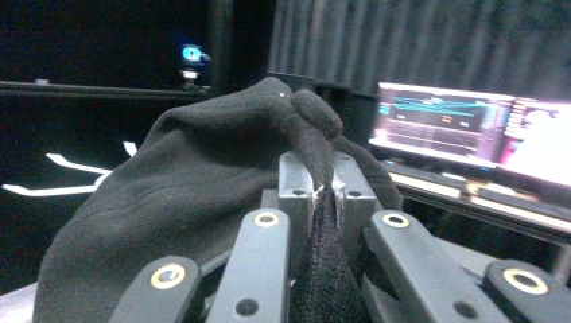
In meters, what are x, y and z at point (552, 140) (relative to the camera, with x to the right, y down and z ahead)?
(1.268, -0.097, 1.376)

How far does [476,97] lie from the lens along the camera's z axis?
4.921 feet

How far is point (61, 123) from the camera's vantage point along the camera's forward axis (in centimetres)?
99.5

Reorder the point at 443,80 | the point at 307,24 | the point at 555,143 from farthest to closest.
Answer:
the point at 307,24 → the point at 443,80 → the point at 555,143

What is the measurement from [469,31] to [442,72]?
237 millimetres

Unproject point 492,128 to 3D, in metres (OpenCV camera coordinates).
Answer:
(1.056, -0.167, 1.481)

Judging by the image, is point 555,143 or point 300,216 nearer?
point 300,216

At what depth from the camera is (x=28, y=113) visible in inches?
36.71

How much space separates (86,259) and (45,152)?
3.785ft

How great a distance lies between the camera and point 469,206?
1093 millimetres

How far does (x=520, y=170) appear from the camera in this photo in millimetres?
1446

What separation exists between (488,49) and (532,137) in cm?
51.5

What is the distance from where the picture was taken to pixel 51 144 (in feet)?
3.224

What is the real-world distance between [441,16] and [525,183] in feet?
3.291

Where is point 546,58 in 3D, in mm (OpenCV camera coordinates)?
(1276, -502, 1423)

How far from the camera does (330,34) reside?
199.8 cm

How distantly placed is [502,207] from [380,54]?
1150 millimetres

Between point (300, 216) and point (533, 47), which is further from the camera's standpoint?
point (533, 47)

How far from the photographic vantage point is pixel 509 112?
1.442m

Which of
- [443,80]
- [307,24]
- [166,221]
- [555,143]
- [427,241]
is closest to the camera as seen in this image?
[427,241]

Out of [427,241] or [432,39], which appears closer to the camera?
[427,241]

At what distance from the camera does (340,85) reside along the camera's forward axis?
77.63 inches

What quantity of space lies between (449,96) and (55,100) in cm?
175.4
